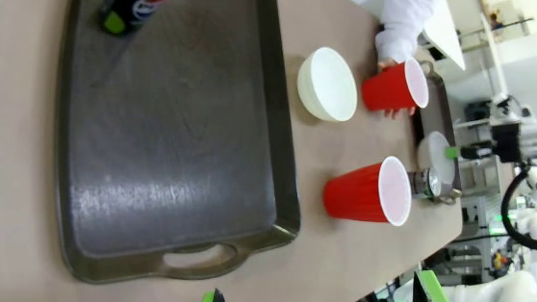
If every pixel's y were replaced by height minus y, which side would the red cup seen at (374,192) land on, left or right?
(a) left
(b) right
b
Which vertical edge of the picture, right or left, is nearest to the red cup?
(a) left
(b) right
b
